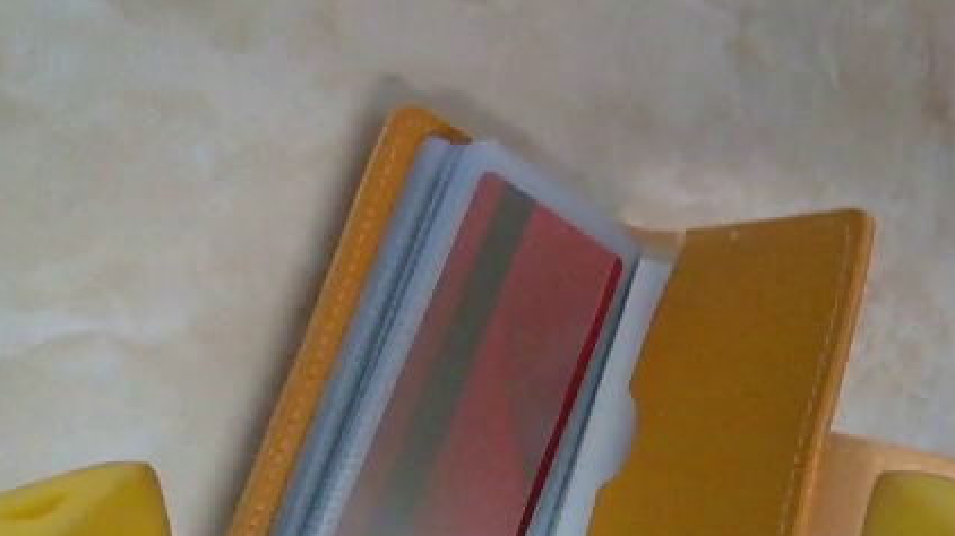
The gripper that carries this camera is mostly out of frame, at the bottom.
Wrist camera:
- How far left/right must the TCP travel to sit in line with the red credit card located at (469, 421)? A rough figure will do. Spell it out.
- left by one centimetre
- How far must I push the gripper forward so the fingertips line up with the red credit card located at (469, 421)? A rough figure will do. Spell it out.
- eight centimetres
